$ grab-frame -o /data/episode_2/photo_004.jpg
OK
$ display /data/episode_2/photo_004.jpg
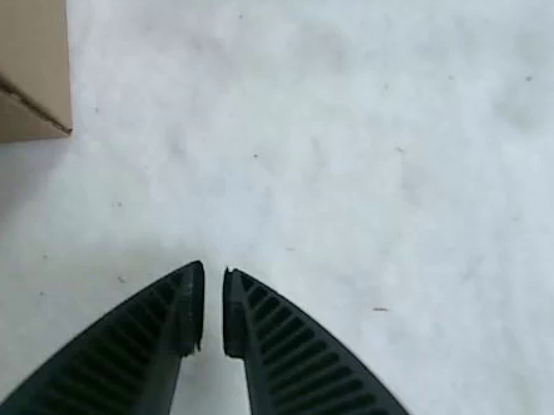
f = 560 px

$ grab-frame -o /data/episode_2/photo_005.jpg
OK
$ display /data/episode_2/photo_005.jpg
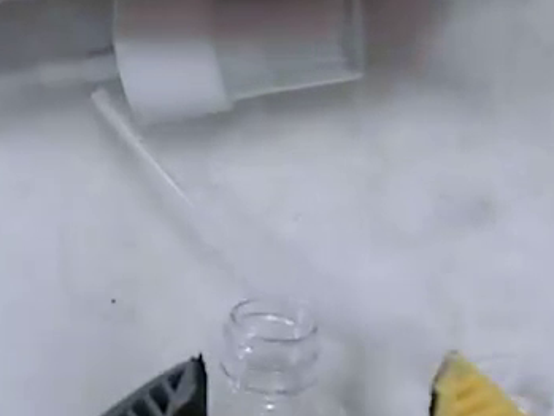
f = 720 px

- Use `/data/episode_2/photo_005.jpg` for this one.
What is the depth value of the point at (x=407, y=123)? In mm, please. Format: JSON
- {"value_mm": 150}
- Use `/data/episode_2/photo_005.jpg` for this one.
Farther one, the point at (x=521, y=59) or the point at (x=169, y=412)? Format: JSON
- {"value": "point at (x=521, y=59)"}
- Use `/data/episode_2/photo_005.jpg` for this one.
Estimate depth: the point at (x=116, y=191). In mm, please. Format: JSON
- {"value_mm": 158}
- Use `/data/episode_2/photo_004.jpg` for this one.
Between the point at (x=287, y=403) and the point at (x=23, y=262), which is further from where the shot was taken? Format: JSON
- {"value": "point at (x=23, y=262)"}
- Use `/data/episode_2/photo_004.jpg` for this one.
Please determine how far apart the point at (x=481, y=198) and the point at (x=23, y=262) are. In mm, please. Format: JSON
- {"value_mm": 140}
